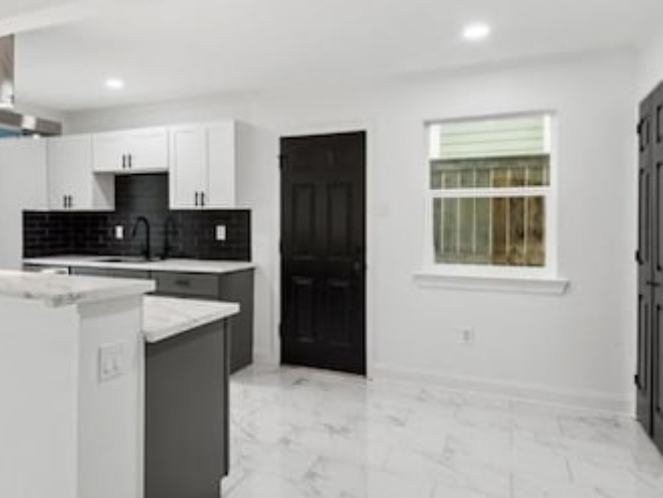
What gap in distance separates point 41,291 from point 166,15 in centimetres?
193

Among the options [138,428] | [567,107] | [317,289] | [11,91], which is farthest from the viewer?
[317,289]

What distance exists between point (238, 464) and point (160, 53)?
268 centimetres

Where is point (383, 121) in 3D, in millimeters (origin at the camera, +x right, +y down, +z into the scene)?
(396, -1046, 4439)

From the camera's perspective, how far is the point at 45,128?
2206 millimetres

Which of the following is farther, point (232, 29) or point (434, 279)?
point (434, 279)

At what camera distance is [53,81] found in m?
4.15

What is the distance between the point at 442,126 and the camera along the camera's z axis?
14.4 ft

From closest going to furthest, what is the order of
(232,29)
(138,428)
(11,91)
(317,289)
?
1. (138,428)
2. (11,91)
3. (232,29)
4. (317,289)

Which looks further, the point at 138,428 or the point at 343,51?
the point at 343,51

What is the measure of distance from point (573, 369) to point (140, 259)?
3.87m

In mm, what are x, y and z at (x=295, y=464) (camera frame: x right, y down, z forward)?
(-220, 1163, 2974)

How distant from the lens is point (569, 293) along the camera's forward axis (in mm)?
4068

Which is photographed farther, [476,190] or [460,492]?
[476,190]

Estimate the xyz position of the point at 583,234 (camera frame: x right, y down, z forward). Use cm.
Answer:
(171, -11, 402)

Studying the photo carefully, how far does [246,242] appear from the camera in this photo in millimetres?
4934

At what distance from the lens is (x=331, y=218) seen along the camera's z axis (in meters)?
4.62

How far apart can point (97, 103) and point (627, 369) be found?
499 cm

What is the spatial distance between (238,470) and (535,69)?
335 cm

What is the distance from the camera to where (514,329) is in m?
4.18

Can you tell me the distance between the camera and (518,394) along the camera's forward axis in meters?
4.19

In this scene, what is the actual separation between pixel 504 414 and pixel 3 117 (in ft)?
11.6

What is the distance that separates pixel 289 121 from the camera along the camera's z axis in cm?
470
